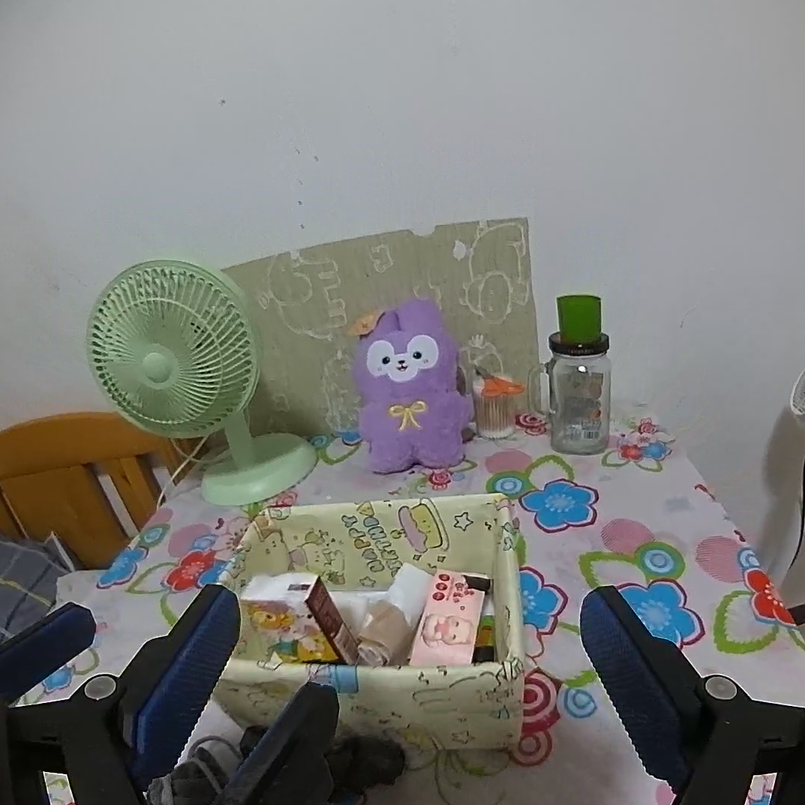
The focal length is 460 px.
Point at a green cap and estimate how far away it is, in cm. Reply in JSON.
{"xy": [579, 318], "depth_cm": 47.7}
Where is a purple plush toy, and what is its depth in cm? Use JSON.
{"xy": [410, 386], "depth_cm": 55.6}
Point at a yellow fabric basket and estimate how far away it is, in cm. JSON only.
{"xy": [451, 701], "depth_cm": 21.9}
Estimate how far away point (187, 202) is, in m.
0.55
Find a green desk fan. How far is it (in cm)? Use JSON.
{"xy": [181, 371], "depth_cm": 44.5}
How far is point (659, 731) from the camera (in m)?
0.07
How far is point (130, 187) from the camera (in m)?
0.54
